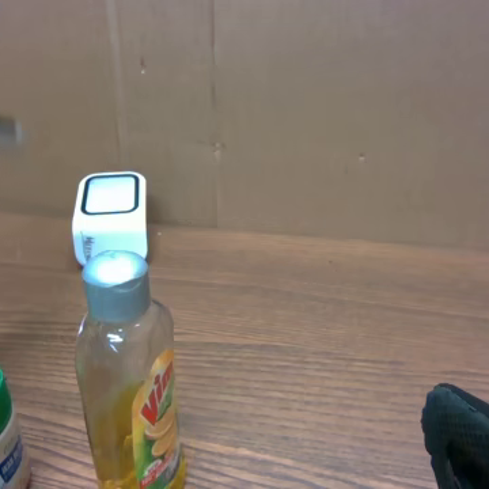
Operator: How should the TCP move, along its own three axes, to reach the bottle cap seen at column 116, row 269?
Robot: 46 mm left; 26 mm down; 110 mm forward
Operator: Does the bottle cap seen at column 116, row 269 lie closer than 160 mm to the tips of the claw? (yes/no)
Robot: Yes
